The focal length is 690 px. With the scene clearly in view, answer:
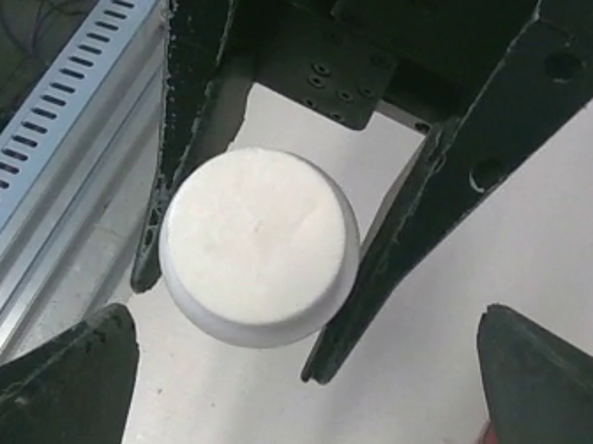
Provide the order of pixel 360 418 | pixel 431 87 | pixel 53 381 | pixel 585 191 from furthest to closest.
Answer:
pixel 585 191, pixel 360 418, pixel 431 87, pixel 53 381

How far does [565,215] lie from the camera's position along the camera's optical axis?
40.5cm

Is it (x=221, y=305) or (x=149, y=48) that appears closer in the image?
(x=221, y=305)

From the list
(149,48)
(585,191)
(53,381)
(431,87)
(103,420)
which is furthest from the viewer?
(149,48)

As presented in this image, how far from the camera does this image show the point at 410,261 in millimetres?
176

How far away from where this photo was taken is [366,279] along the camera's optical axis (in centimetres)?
17.9

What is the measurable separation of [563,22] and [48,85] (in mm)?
388

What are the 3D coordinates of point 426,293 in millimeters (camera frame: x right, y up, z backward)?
(73, -40, -384)

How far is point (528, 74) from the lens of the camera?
141mm

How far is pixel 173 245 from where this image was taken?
14.8cm

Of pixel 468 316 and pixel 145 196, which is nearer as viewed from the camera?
pixel 468 316

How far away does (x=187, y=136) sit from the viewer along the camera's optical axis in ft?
0.583

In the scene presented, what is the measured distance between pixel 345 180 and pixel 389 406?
0.137 m

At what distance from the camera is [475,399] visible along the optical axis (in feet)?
1.173

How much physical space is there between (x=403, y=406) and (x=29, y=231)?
23.7 centimetres

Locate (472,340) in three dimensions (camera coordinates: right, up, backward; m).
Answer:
(0.096, -0.065, -0.372)

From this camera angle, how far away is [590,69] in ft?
0.443

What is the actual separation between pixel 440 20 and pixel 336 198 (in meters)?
0.049

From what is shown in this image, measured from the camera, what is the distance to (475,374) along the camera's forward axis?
363 mm

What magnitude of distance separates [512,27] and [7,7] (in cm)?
43.2

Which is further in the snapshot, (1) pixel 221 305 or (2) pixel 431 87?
(2) pixel 431 87

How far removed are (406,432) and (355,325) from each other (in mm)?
189

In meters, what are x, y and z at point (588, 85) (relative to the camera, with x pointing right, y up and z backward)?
(0.059, 0.028, -0.138)
